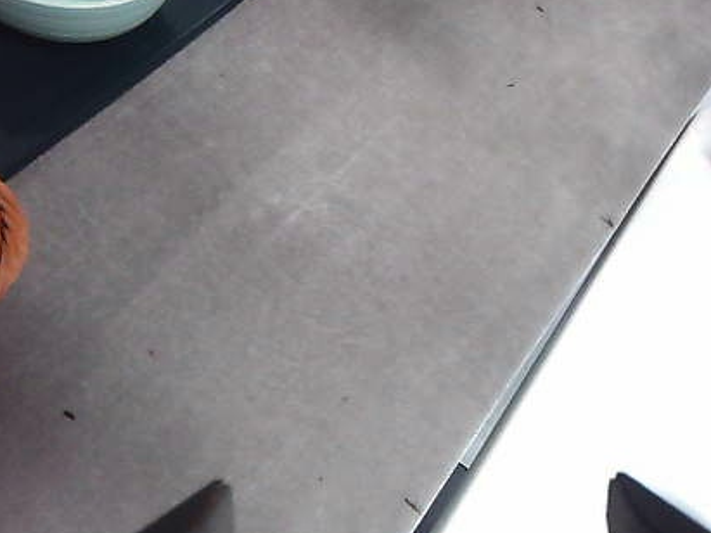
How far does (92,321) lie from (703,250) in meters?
0.360

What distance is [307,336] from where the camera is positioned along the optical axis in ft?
1.285

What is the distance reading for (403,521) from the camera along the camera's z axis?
0.365 m

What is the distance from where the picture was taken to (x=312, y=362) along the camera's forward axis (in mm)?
386

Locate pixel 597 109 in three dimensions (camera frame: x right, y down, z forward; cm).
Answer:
(16.0, -10.4, 51.4)

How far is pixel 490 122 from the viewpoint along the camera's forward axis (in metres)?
0.484

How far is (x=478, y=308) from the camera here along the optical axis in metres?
0.425

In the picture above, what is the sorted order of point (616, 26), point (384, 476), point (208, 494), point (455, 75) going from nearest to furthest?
1. point (208, 494)
2. point (384, 476)
3. point (455, 75)
4. point (616, 26)

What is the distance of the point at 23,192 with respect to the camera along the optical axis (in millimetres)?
384

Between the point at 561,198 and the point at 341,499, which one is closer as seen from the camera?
the point at 341,499

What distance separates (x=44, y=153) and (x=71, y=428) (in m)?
0.136

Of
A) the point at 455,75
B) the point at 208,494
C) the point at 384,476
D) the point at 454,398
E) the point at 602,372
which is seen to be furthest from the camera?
the point at 455,75

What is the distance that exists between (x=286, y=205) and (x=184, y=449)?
13.7 cm

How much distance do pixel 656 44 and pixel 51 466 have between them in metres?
0.474

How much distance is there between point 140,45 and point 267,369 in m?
0.188

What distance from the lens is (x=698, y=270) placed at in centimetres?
47.5

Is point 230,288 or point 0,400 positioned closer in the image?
point 0,400

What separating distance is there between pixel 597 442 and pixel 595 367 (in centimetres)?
4.3

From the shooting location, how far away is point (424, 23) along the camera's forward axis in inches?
19.79

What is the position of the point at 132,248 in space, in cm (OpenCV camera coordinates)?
(-10.6, -0.8, 38.7)

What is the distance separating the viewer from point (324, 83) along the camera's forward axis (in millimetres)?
461

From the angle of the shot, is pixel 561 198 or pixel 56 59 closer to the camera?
pixel 56 59

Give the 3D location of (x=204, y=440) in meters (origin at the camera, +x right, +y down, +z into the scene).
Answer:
(-0.067, 0.078, 0.357)
